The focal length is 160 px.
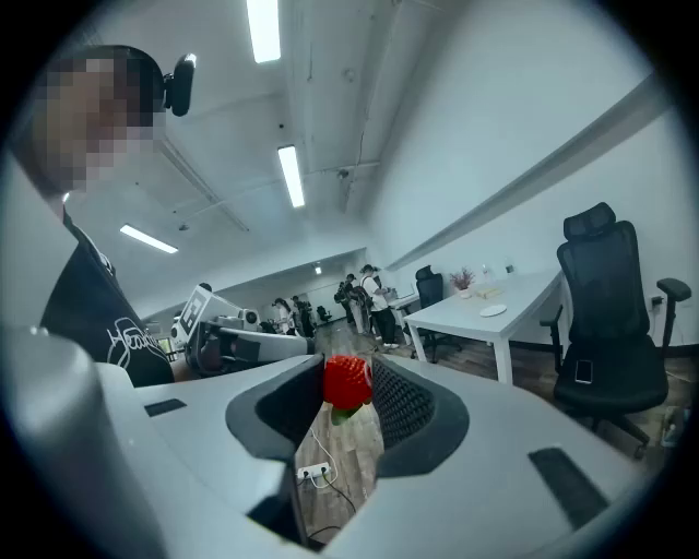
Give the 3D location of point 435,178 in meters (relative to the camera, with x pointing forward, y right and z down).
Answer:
(1.564, 0.942, -1.090)

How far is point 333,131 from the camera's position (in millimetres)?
1849

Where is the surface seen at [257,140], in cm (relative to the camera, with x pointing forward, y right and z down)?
(167.9, -126.2, -184.4)

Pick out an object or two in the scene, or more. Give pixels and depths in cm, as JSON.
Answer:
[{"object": "red strawberry", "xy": [347, 382], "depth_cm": 9.2}, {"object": "plate", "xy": [493, 311], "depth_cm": 71.7}]

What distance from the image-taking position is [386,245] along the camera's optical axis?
3352mm

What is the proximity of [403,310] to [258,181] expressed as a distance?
319.9 centimetres

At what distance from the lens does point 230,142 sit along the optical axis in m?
1.534

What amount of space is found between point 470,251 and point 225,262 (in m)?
4.716

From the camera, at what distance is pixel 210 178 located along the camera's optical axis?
1.891 meters

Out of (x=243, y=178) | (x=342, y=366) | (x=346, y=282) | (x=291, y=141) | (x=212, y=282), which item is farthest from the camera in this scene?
(x=346, y=282)

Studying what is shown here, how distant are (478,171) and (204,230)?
16.759 feet

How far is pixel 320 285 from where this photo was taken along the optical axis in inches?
210.25

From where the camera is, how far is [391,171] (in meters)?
2.275

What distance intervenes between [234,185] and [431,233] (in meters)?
3.169

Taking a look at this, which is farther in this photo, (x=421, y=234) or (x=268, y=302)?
(x=268, y=302)

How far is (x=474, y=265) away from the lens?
158.9 centimetres

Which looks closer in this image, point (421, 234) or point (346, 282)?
point (421, 234)

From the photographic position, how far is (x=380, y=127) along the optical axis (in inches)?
69.55
